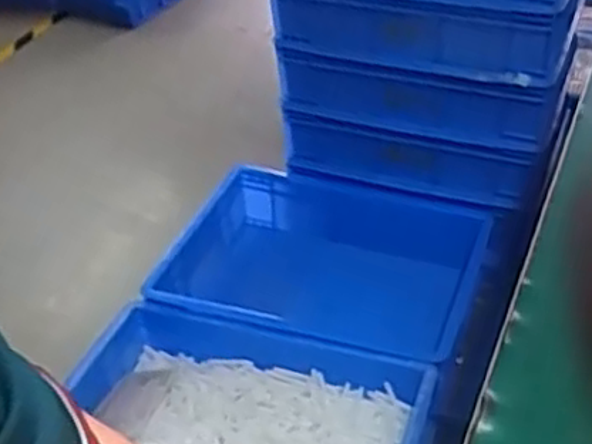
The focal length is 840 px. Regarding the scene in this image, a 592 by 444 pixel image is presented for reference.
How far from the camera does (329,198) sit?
1269 millimetres

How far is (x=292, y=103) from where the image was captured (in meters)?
1.258

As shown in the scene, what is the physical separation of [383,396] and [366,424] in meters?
0.038

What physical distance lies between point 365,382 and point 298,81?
462 millimetres

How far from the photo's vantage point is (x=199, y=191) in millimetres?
2044

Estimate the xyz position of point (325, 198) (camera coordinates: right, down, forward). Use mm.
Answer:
(44, -35, 1271)

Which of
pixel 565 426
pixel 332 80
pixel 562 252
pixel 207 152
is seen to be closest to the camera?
pixel 565 426

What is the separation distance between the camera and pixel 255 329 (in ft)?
3.449

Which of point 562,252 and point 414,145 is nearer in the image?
point 562,252

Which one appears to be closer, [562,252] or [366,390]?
[562,252]

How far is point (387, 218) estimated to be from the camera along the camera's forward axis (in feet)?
4.060

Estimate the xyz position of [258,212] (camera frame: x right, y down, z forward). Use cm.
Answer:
(-5.7, -1.5, 130.5)

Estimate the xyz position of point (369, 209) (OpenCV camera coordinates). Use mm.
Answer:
(109, -18, 1249)

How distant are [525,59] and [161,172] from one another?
1.197 metres

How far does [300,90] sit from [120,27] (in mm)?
1245

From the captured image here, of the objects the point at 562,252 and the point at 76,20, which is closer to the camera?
the point at 562,252

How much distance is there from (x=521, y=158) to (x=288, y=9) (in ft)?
1.257

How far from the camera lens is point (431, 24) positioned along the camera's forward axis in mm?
1073

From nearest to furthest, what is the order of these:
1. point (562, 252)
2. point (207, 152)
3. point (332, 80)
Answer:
point (562, 252), point (332, 80), point (207, 152)

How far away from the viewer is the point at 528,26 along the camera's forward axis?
1.029 m

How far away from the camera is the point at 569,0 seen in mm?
993

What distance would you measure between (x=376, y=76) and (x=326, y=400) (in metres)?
0.441

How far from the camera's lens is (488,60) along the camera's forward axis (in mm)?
1066
